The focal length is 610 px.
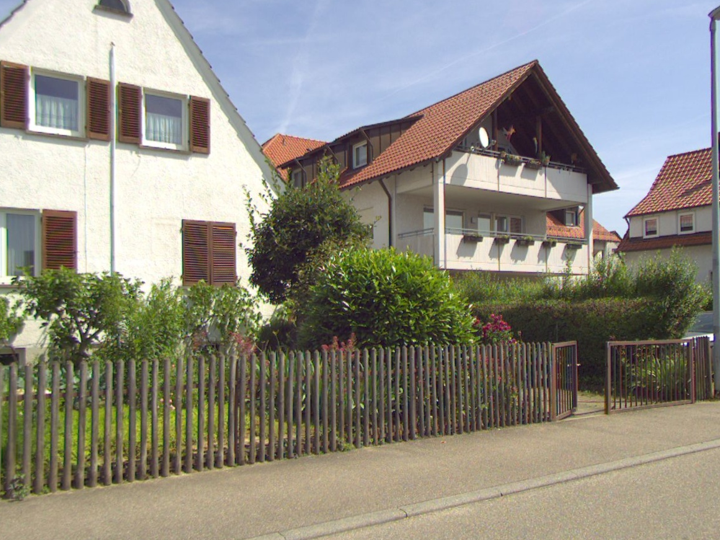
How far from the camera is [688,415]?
27.3 ft

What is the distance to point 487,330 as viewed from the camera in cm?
1340

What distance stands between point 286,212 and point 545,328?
20.0 ft

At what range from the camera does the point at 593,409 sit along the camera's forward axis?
910cm

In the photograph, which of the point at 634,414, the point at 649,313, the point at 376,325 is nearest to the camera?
the point at 376,325

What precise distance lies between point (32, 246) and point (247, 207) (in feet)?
15.2

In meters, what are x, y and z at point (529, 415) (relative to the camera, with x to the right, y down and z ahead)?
(2.21, 1.84, 8.00)

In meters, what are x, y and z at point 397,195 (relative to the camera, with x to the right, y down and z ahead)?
(1.33, -2.57, 22.21)

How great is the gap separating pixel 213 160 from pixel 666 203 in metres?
23.5

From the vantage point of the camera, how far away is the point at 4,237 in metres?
11.8

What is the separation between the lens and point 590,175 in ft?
80.6

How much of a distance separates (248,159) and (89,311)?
18.3 feet

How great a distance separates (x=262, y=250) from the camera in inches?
456

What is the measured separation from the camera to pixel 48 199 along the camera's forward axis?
12.0m

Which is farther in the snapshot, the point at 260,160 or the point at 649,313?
the point at 260,160

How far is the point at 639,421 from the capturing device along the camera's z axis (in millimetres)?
7799

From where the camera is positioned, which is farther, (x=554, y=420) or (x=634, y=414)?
(x=634, y=414)

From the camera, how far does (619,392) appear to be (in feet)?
35.5

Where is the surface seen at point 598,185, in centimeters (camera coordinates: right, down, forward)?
(960, -324, 2507)

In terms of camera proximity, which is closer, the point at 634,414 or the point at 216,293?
the point at 634,414

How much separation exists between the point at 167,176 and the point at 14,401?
8.95 meters

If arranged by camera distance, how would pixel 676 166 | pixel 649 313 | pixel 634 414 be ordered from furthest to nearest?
pixel 676 166
pixel 649 313
pixel 634 414

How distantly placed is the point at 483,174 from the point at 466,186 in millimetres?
715
